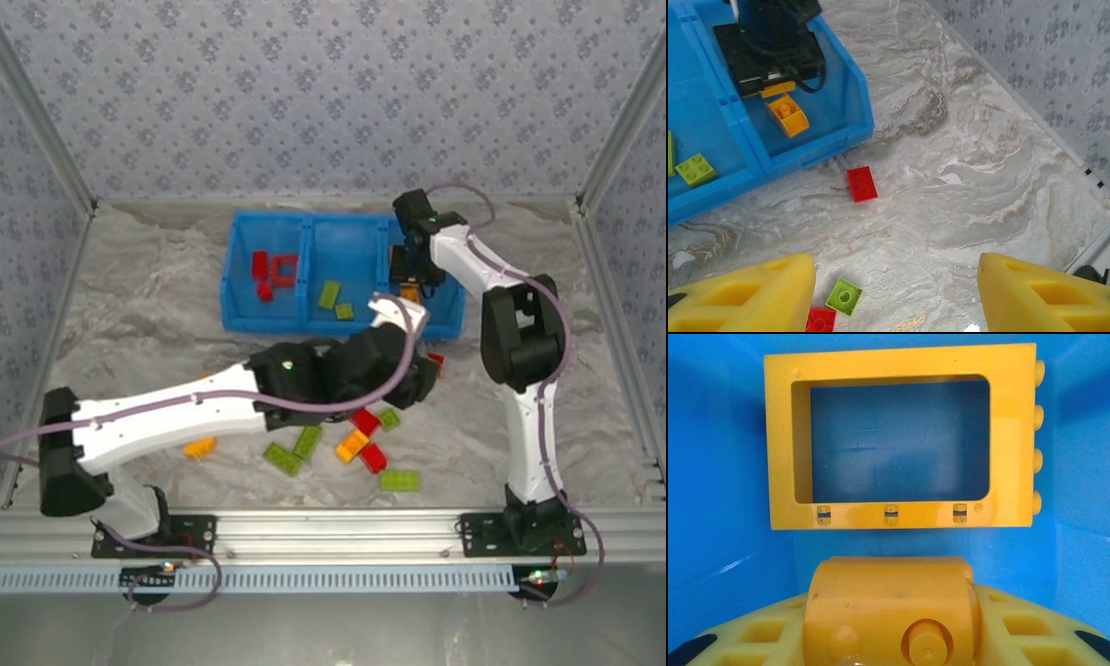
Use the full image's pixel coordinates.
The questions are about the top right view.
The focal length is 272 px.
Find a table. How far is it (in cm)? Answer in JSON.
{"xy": [978, 173], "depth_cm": 43.6}
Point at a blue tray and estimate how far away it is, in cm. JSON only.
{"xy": [841, 131], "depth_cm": 35.6}
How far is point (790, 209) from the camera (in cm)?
35.6
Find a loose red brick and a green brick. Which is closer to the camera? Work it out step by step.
Loose red brick: pixel (862, 184), depth ≈ 36.7 cm
Green brick: pixel (844, 296), depth ≈ 30.6 cm
Depths: 30.6 < 36.7
Closer: green brick
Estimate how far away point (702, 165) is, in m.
0.335
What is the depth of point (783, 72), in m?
0.301
